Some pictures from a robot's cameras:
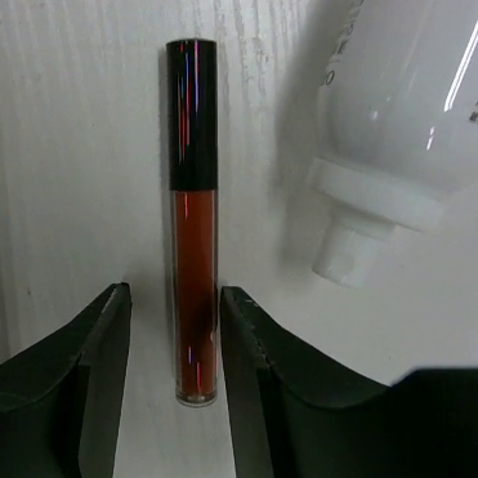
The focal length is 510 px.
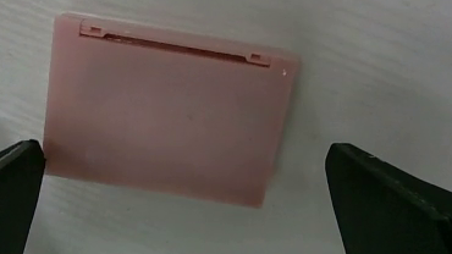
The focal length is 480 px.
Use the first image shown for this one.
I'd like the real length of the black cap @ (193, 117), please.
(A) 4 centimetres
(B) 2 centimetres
A
